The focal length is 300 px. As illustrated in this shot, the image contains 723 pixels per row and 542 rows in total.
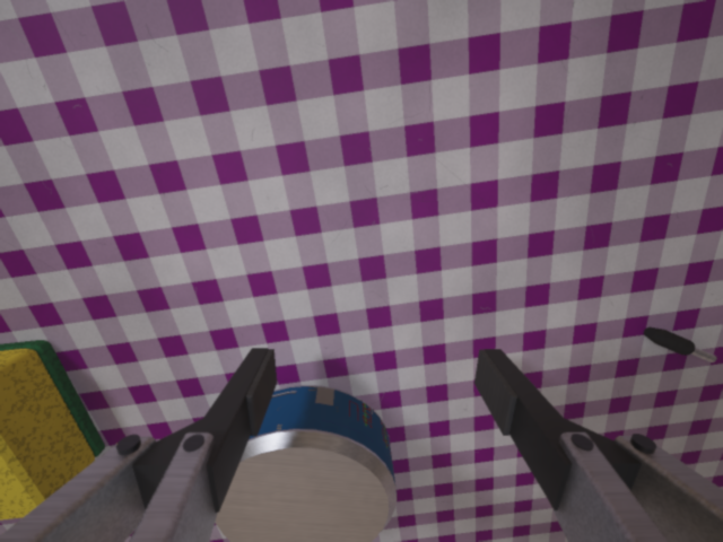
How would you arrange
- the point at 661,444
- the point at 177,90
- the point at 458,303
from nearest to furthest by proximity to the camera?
the point at 177,90
the point at 458,303
the point at 661,444

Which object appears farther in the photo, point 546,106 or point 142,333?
point 142,333

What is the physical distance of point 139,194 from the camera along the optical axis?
0.12 m

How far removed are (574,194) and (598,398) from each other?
11.3 cm

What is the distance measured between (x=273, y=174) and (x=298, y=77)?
0.114ft

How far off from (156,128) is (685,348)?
0.806 feet

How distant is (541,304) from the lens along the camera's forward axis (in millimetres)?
142

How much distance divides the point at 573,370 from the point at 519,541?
138mm

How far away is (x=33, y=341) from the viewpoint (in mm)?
137

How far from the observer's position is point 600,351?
0.498ft

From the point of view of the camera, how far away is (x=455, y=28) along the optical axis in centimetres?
10.4

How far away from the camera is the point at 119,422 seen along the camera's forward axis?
0.517 feet

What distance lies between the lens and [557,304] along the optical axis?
142 mm

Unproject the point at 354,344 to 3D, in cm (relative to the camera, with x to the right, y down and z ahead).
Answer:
(-0.4, 3.6, 14.6)

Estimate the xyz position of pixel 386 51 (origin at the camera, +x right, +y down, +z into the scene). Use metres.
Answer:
(0.009, -0.076, 0.105)

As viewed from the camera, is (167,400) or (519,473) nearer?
(167,400)

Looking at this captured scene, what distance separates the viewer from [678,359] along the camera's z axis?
0.15 metres
